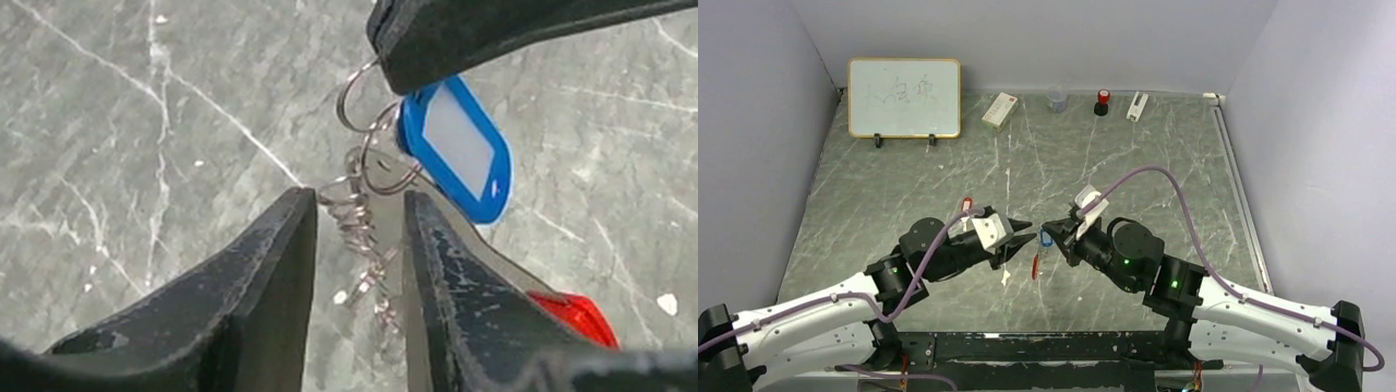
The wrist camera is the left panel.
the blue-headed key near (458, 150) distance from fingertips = 24 millimetres.
